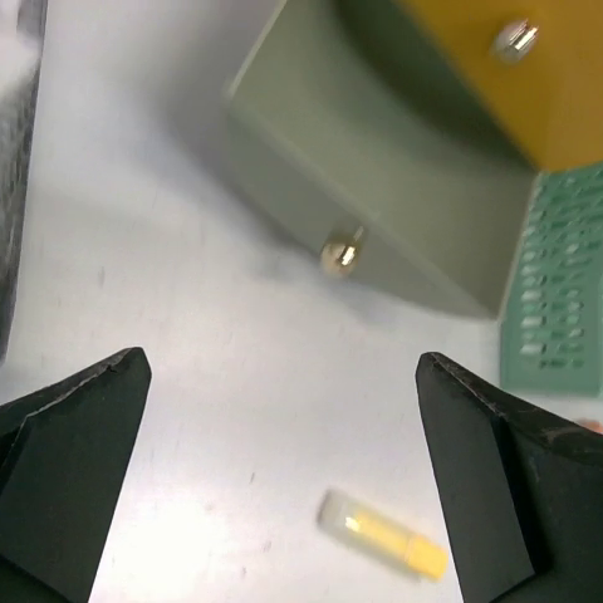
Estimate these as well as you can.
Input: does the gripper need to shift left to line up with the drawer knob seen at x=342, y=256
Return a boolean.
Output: false
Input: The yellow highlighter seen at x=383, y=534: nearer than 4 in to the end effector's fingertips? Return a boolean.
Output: false
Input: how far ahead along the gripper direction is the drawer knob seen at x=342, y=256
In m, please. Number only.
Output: 0.119
